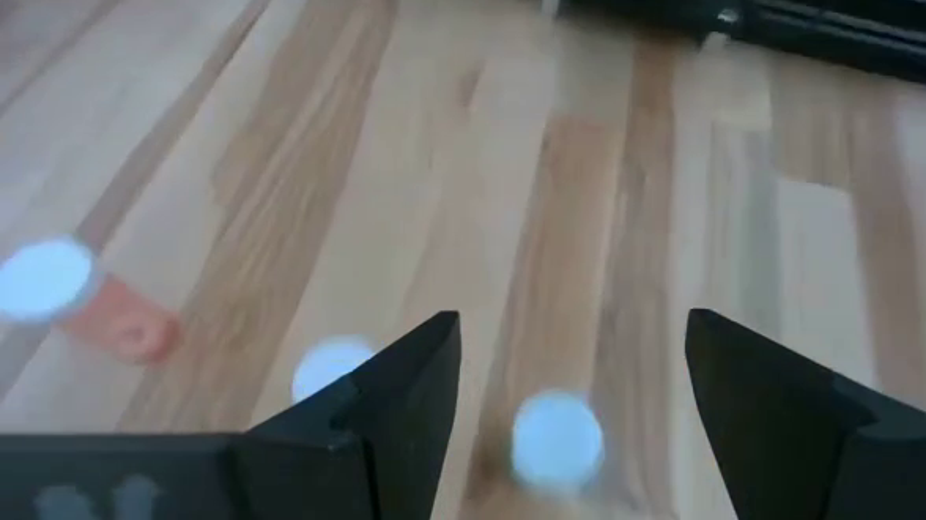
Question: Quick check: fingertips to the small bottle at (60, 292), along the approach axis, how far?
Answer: 0.040 metres forward.

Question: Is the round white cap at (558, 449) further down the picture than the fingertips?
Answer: Yes.

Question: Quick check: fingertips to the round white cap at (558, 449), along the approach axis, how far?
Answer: 0.021 metres forward.

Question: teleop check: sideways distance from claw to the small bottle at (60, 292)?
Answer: Approximately 0.144 metres to the left.

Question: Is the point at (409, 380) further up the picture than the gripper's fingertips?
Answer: No.

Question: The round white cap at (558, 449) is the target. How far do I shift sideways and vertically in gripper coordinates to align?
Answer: Move the gripper 0.004 metres to the right and 0.052 metres down.

